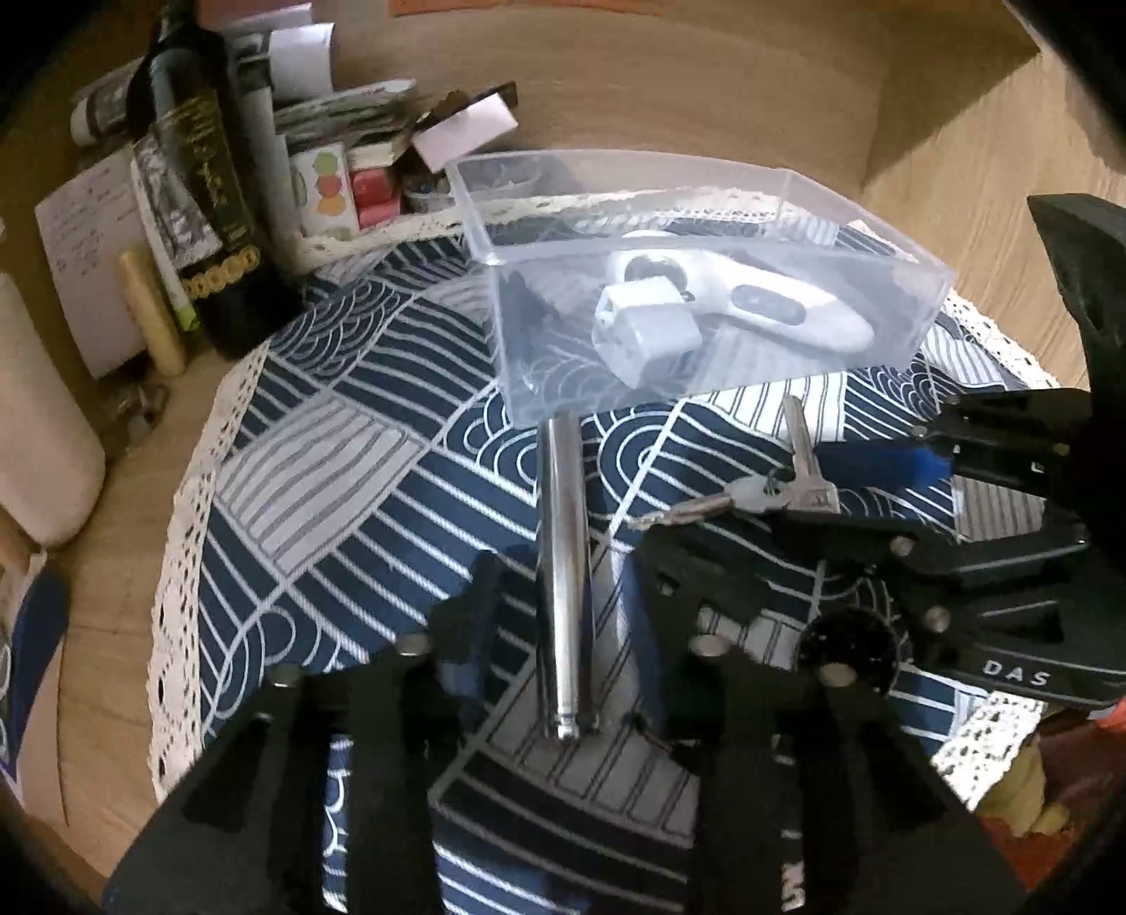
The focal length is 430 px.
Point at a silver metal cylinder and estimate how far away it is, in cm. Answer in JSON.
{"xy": [564, 614], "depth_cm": 10.9}
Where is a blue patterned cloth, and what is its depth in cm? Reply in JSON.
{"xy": [377, 465], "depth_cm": 14.9}
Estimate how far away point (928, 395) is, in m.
0.194
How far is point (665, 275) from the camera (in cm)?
12.3
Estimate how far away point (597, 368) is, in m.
0.148
